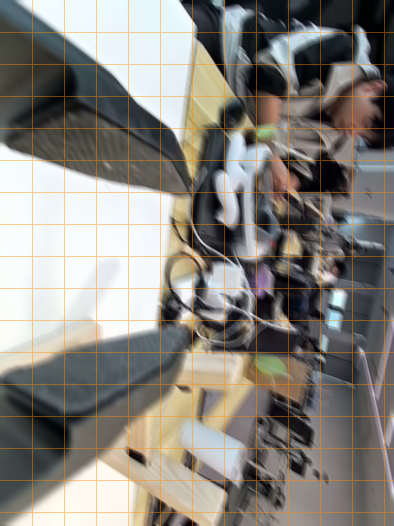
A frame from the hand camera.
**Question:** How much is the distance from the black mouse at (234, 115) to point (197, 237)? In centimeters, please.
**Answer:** 31.9 centimetres

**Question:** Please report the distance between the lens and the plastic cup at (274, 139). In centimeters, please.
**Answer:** 69.3 centimetres

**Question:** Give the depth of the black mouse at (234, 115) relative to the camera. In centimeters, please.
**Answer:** 60.9 centimetres

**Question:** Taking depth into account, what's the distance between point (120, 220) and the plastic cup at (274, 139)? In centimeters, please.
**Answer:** 53.7 centimetres

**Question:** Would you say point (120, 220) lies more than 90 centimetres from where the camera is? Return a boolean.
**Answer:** False

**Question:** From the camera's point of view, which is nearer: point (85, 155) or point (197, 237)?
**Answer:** Point (85, 155)

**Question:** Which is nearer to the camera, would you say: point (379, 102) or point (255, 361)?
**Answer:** Point (379, 102)

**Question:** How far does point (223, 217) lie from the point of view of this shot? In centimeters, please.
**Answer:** 58.7 centimetres

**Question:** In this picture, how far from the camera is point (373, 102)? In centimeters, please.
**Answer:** 76.9 centimetres

